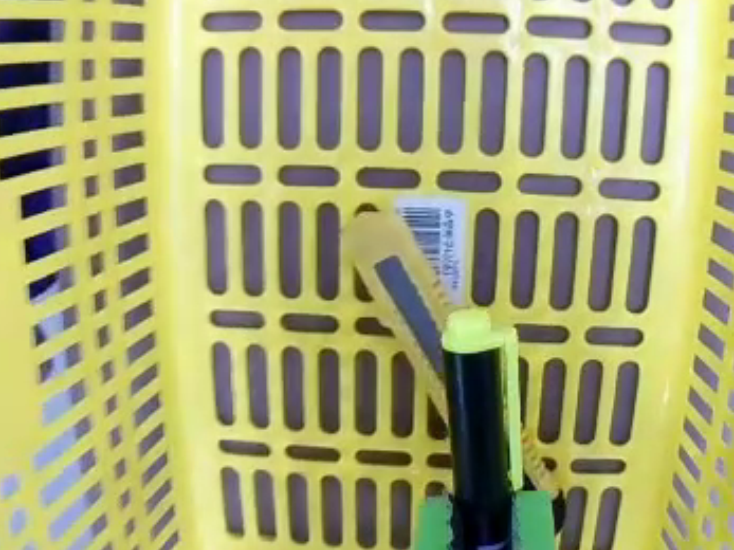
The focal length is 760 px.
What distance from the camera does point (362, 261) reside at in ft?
0.860

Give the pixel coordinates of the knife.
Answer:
(400, 271)

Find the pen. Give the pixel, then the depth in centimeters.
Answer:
(483,430), 12.9 centimeters

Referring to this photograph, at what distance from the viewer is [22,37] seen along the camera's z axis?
0.190 meters

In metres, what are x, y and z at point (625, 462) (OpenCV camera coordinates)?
(0.100, 0.073, 0.279)

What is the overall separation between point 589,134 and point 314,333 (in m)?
0.122

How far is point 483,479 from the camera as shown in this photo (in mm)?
132

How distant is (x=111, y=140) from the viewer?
237 mm

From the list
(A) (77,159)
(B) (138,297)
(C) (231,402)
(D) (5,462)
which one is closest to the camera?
(D) (5,462)

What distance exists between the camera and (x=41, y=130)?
0.668 ft

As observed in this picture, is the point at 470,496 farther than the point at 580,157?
No

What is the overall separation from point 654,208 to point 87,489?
0.215 metres

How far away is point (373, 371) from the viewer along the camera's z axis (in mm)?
282

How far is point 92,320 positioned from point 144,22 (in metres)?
0.102

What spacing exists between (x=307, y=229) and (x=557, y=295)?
0.302 ft

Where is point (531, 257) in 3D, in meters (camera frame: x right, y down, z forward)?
(0.058, -0.007, 0.264)

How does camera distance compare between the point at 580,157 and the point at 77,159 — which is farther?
the point at 580,157

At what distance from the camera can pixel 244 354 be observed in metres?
0.288

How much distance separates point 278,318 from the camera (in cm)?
28.2
